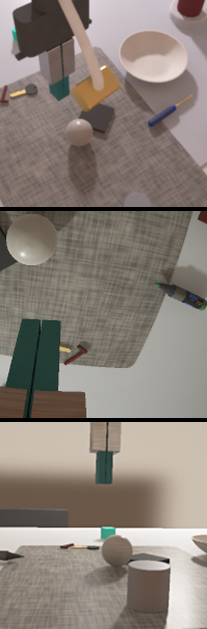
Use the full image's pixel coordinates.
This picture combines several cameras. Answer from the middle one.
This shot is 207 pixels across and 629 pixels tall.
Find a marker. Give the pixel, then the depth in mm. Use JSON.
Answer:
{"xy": [183, 295], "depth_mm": 278}

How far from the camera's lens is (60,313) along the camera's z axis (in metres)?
0.281

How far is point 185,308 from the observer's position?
314 mm

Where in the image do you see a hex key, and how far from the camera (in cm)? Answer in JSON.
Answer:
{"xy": [77, 354], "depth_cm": 32.0}

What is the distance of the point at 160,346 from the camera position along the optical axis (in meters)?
0.347

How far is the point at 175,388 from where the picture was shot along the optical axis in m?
0.425

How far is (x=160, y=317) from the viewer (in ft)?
1.031

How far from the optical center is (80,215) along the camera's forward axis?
21.8 centimetres

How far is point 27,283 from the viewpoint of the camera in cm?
25.1

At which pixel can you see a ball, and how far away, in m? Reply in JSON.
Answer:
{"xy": [31, 239], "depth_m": 0.177}

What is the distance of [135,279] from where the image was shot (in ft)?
0.891
